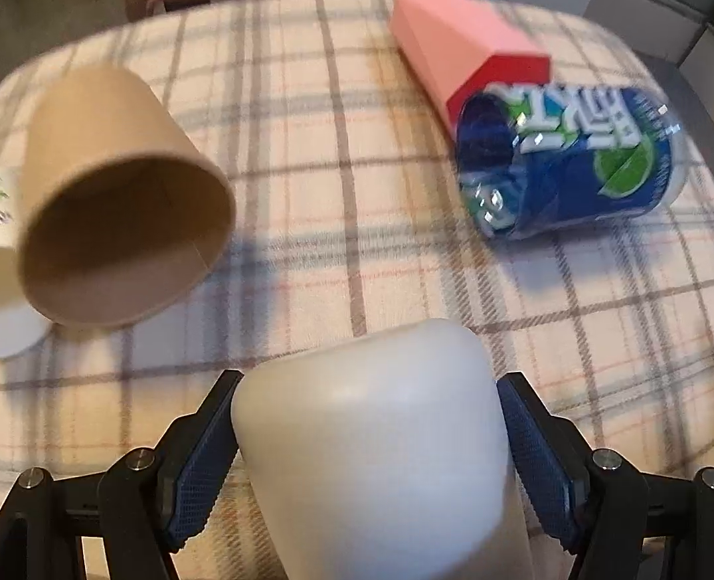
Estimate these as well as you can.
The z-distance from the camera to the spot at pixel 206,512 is 76mm.
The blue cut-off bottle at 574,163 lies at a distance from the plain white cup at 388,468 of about 128mm.
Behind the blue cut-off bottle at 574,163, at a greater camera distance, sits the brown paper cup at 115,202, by 43mm.
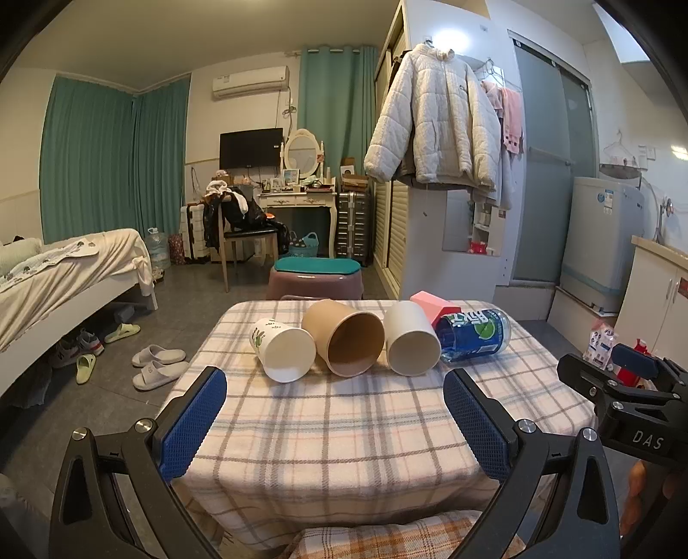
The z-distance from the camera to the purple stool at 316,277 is 870mm.
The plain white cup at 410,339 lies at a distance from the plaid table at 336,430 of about 143mm.
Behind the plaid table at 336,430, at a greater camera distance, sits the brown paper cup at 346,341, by 120mm.
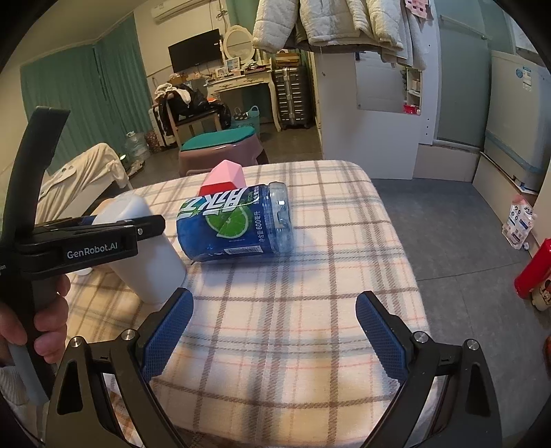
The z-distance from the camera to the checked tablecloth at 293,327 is 162mm.
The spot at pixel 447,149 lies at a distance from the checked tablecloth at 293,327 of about 1508mm.
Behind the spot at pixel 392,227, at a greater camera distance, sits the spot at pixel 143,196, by 167mm.
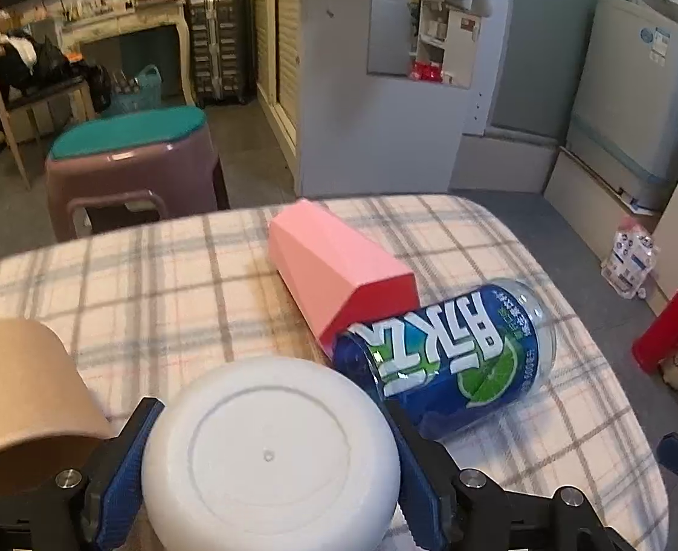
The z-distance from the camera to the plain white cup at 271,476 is 75mm.
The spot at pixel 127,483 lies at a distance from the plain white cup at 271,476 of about 35mm.
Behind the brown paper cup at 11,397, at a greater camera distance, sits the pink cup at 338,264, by 99mm.
